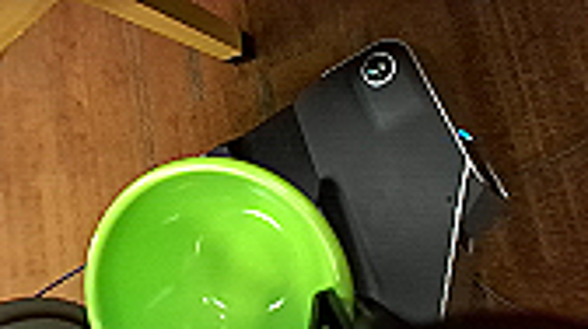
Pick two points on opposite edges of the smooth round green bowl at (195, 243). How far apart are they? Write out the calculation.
Real size ≈ 11.5 cm
Endpoints: (92, 243), (337, 243)
Size in the image = 337 - 92 = 245 px
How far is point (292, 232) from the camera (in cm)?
15.5
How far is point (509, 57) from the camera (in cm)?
65.3
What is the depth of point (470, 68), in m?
0.69
